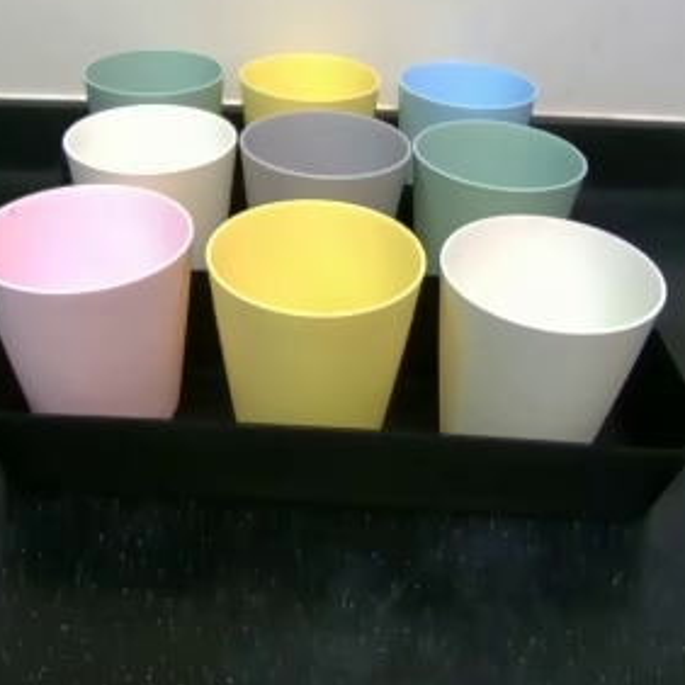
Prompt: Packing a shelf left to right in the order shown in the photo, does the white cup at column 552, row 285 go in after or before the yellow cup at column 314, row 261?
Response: After.

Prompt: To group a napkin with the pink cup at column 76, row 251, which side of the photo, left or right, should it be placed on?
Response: Left.

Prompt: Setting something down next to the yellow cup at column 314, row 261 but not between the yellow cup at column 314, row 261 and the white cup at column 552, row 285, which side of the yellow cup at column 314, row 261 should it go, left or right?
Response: Left.

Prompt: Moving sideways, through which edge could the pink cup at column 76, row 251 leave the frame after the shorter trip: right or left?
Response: Left.

